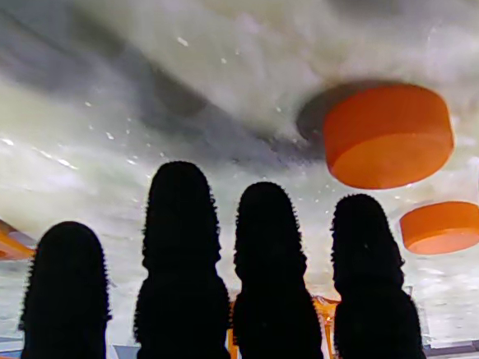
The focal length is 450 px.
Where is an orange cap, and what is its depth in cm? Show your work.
Pixel: (386, 128)
Opposite edges: (325, 147), (450, 126)
Size in the image = sqrt((450 - 325)^2 + (147 - 126)^2) = 127 px
True size: about 3.1 cm
Distance = focal length * true size / size in the image = 450 * 3.1 / 127 = 11.0 cm
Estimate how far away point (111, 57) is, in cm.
9.5
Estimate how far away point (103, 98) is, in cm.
10.8
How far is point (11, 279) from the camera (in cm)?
26.2
